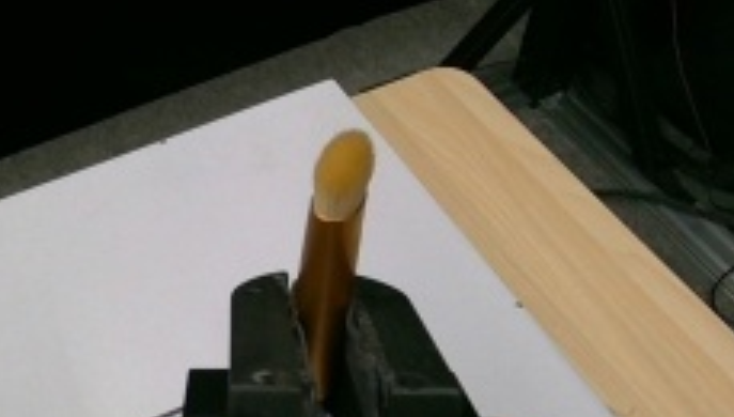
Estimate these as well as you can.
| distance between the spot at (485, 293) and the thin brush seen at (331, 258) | 0.30 metres |
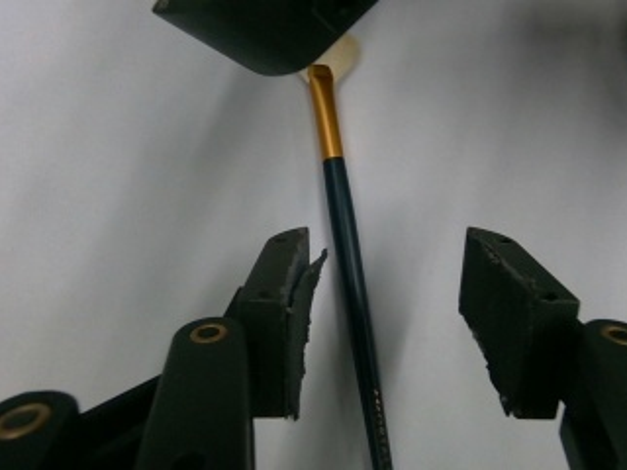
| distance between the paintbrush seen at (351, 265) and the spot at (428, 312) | 0.03 metres |
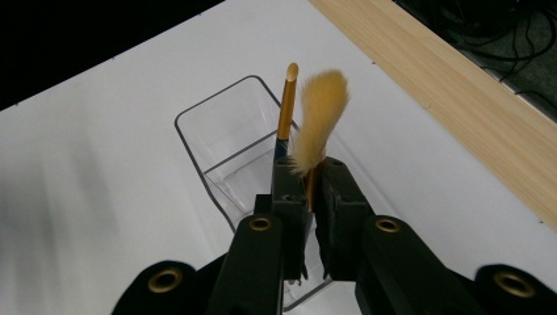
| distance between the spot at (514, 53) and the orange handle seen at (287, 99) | 1.47 metres |
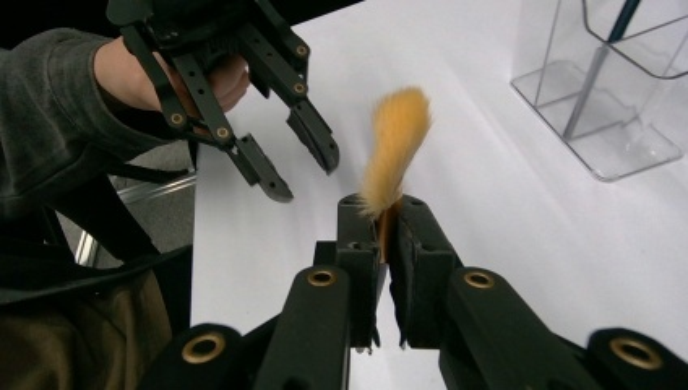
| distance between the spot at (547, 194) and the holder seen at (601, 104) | 0.07 metres |
